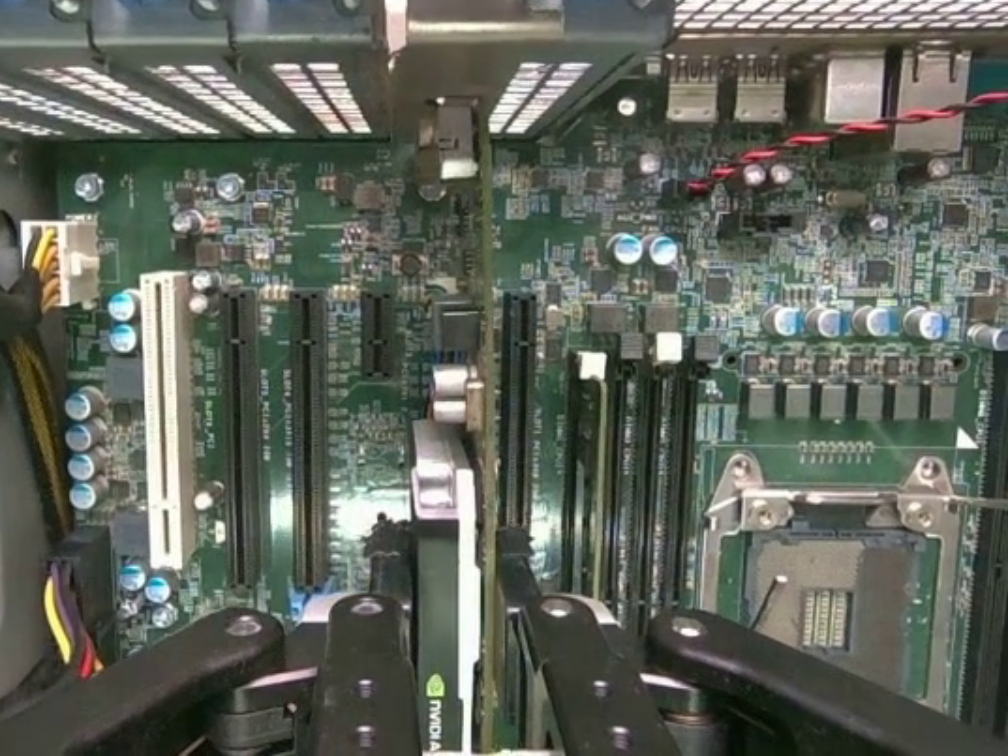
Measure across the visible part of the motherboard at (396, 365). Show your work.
True size ≈ 27.3 cm
Edge pixels: (68, 342), (989, 409)
Size in pixels = √((989 − 68)² + (409 − 342)²) = 923 px
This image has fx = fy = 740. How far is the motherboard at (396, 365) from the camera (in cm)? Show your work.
Depth = focal length × true size / size in pixels = 740 × 27.3 / 923 = 21.9 cm
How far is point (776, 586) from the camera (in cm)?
21.9
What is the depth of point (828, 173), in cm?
20.9
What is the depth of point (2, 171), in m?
0.201
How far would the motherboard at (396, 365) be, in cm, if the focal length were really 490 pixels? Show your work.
Depth = focal length × true size / size in pixels = 490 × 27.3 / 923 = 14.5 cm
